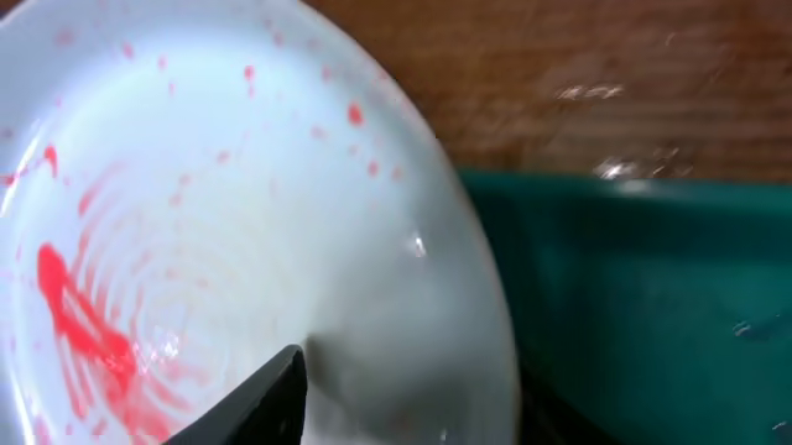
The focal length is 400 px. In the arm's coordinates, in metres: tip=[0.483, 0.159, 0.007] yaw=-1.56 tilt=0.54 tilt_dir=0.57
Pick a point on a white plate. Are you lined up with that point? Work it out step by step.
White plate: at (235, 211)
Spot straight below the gripper: (391, 368)
Offset right in the image ≈ -0.044 m
Offset up in the image ≈ 0.037 m
Image right, in the arm's axes = (cos(yaw), sin(yaw)) = (cos(-1.56), sin(-1.56)) = (0.011, -1.000)
Image up, in the arm's axes = (-sin(yaw), cos(yaw)) = (1.000, 0.011)
Move = offset right × image right + offset up × image up = -0.044 × (0.011, -1.000) + 0.037 × (1.000, 0.011) = (0.037, 0.044) m
Target = tip + move = (0.483, 0.159) + (0.037, 0.044) = (0.520, 0.203) m
Distance to move = √(0.037² + 0.044²) = 0.057 m
Lined up (within 0.02 m)? 0.057 ≥ 0.02, so no
